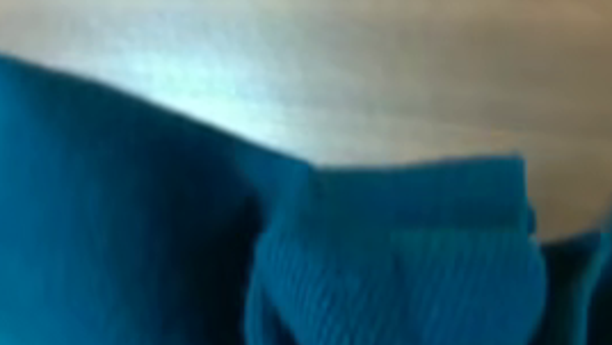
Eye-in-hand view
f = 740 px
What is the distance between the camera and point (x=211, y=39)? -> 16.8 inches
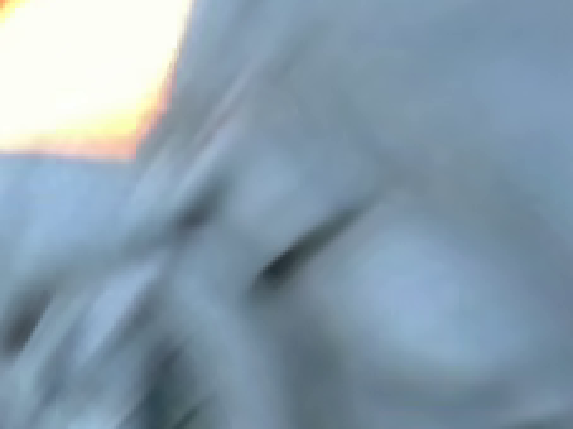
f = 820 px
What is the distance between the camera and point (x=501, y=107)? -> 9.7 inches
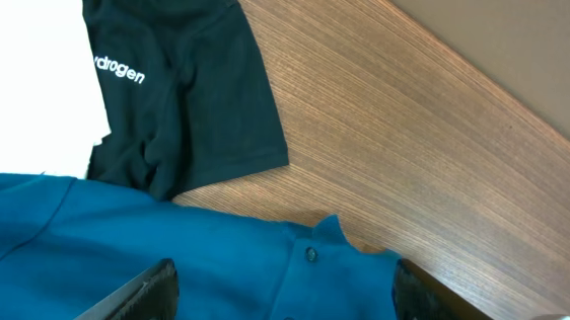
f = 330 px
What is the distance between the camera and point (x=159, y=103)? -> 11.3 inches
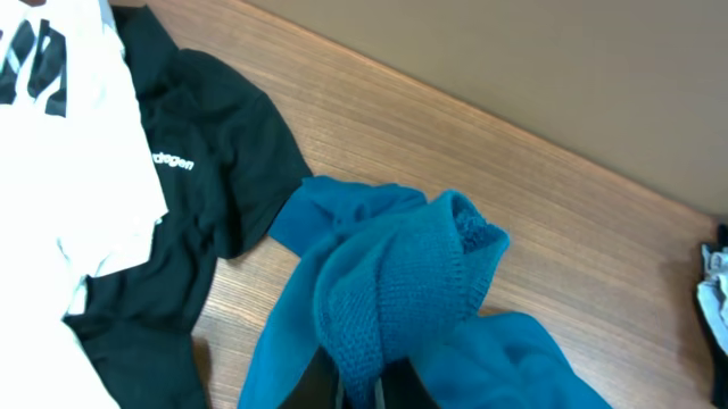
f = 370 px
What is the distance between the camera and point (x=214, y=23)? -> 18.7 inches
